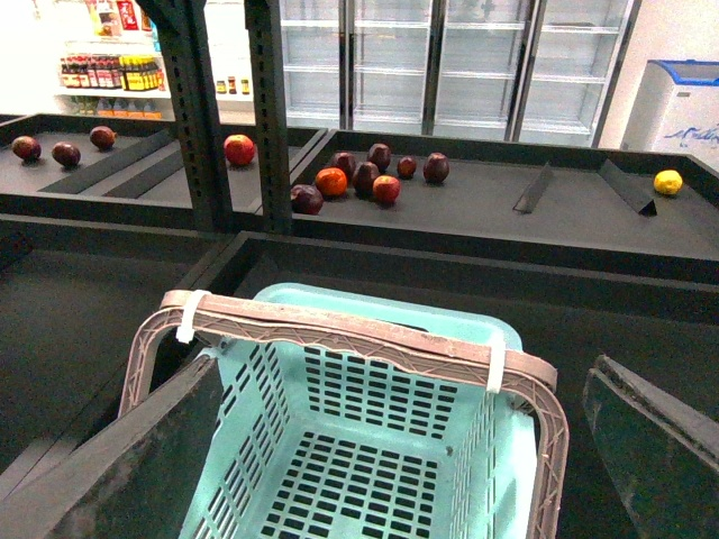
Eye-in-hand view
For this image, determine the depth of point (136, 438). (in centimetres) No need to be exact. approx. 7 centimetres
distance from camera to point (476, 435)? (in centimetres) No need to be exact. approx. 47 centimetres
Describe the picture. In a shop-like space, an empty basket sits in front of black display bins holding a few pieces of fruit, with shelves and empty glass-door cabinets behind.
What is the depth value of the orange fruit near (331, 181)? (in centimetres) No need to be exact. approx. 126 centimetres
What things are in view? A pale green plastic basket, dark display bins, scattered round fruit, bottles on a shelf, glass-fronted cabinets and a pair of gripper fingers are in view.
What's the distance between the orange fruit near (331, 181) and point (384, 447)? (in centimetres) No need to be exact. approx. 85 centimetres
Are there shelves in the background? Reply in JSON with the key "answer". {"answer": "yes"}
